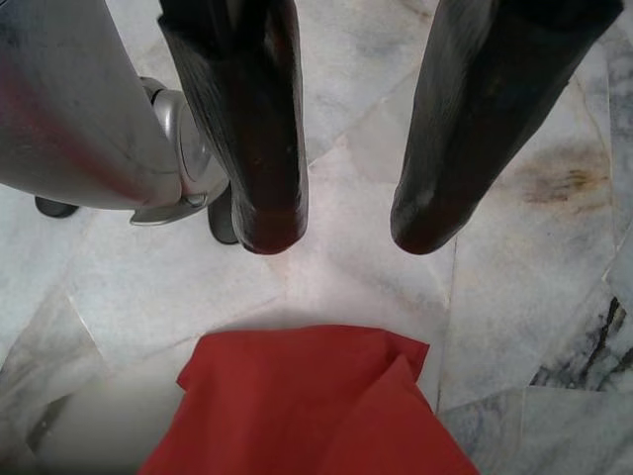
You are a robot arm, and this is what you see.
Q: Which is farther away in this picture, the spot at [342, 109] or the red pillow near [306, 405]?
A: the spot at [342, 109]
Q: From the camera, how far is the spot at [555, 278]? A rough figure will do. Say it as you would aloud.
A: sixty-five centimetres
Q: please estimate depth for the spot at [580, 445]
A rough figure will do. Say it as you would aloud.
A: sixty-four centimetres
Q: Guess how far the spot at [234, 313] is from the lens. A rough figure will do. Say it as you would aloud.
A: sixty-two centimetres
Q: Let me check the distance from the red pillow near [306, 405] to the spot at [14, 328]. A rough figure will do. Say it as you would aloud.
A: fifty-two centimetres
